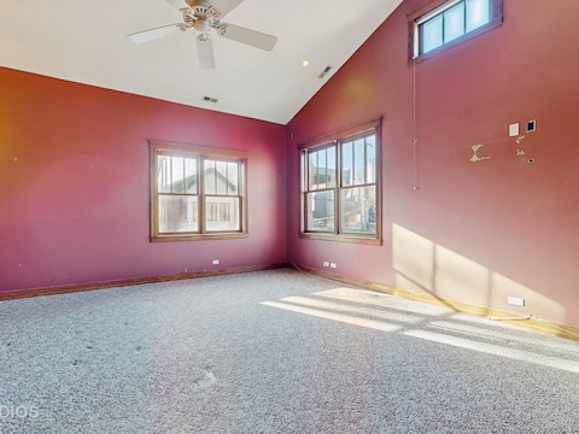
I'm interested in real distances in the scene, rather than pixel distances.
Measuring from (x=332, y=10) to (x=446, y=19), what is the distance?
1.49 m

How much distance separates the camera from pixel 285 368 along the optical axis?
96.7 inches

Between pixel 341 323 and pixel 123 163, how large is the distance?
4.19 meters

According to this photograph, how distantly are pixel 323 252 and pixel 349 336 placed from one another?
3.10 meters

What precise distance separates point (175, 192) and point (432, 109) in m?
4.31

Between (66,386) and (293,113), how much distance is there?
6052 millimetres

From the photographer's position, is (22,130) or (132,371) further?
(22,130)

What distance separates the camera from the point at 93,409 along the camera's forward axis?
1.80 m

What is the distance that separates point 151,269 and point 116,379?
3.39 metres

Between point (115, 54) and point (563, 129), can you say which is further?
point (115, 54)

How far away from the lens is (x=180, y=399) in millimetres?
1957

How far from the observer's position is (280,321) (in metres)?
3.56

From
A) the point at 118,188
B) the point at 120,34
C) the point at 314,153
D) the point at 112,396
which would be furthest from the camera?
the point at 314,153

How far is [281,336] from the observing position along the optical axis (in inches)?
122

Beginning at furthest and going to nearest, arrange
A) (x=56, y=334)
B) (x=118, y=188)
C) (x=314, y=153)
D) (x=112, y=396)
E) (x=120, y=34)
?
(x=314, y=153)
(x=118, y=188)
(x=120, y=34)
(x=56, y=334)
(x=112, y=396)

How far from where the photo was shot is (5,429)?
1575mm

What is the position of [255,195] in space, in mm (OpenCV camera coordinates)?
(-750, -444, 6653)

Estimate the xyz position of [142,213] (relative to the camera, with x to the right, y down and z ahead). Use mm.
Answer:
(-2543, -53, 5249)

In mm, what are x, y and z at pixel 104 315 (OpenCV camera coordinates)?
(-2200, 1165, 3549)

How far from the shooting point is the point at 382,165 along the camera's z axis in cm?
511

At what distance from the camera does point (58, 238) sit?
14.6 ft

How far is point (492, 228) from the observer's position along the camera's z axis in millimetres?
3924

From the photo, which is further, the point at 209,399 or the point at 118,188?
the point at 118,188
